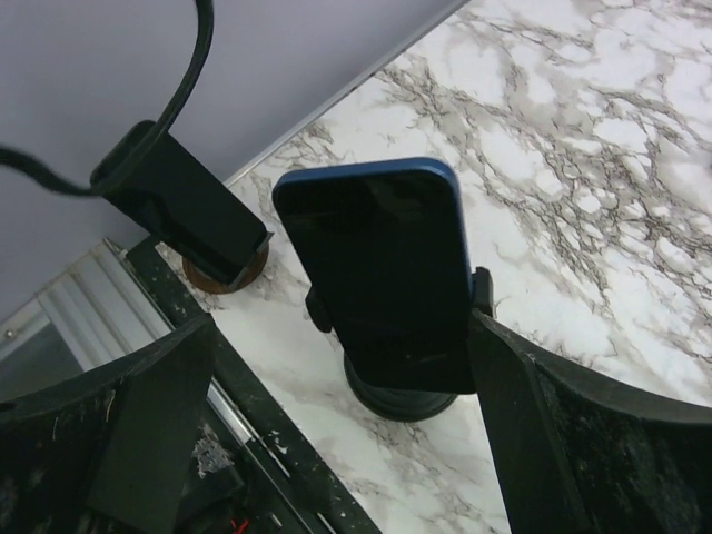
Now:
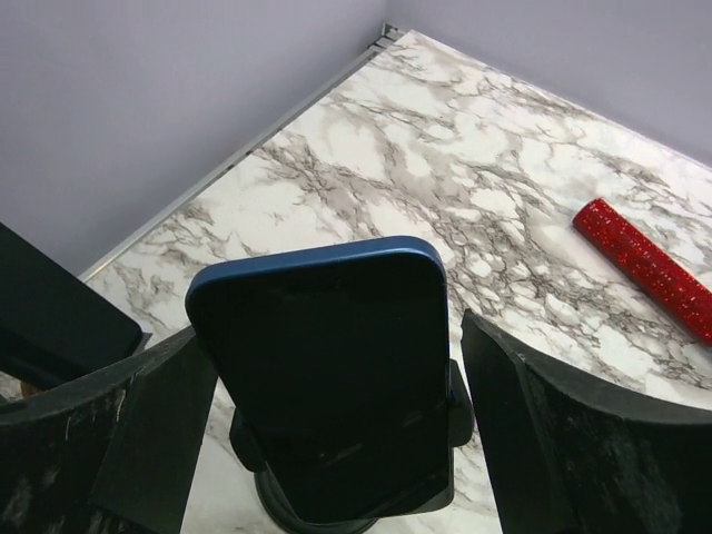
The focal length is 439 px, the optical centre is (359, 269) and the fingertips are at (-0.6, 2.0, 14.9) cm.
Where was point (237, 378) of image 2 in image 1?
[311, 266]
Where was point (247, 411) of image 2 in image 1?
[319, 289]
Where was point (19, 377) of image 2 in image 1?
[183, 255]
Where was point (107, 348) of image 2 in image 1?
[241, 241]
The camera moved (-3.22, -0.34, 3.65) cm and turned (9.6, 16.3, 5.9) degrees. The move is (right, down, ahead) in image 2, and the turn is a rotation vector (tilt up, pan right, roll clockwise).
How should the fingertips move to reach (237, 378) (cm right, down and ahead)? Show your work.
Match in image 1: (311, 266)
Lens distortion: small
Corrected for the turn = (311, 266) rotated by (-9.6, -16.3, -5.9) degrees = (179, 356)
Parallax in x = 179 - 237 = -58 px
Pixels from centre = 179 - 359 = -180 px
Depth = (focal length * move right - pixels from centre * move ahead) / parallax = (439 * (-3.22) - (-180) * 3.65) / (-58) = (-1413.58 - (-657)) / (-58) = -756.58 / (-58) = 13.0 cm
Right of the camera = (x - centre x) * depth / focal length = (237 - 359) * 13.0 / 439 = -3.6 cm
Down from the camera = (y - centre y) * depth / focal length = (378 - 269) * 13.0 / 439 = 3.2 cm
Offset = (right, down, depth) - fingertips = (-3.6, 3.2, 13.0) - (-0.6, 2.0, 14.9) = (-3.0, 1.2, -1.9) cm
If I closed now, would that point be between the fingertips? maybe
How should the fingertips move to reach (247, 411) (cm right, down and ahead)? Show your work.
Match in image 1: (319, 289)
Lens distortion: small
Corrected for the turn = (319, 289) rotated by (-9.6, -16.3, -5.9) degrees = (190, 380)
Parallax in x = 190 - 247 = -57 px
Pixels from centre = 190 - 359 = -169 px
Depth = (focal length * move right - pixels from centre * move ahead) / parallax = (439 * (-3.22) - (-169) * 3.65) / (-57) = (-1413.58 - (-616.85)) / (-57) = -796.73 / (-57) = 14.0 cm
Right of the camera = (x - centre x) * depth / focal length = (247 - 359) * 14.0 / 439 = -3.6 cm
Down from the camera = (y - centre y) * depth / focal length = (411 - 269) * 14.0 / 439 = 4.5 cm
Offset = (right, down, depth) - fingertips = (-3.6, 4.5, 14.0) - (-0.6, 2.0, 14.9) = (-3.0, 2.5, -0.9) cm
If I closed now, would that point be between the fingertips? maybe
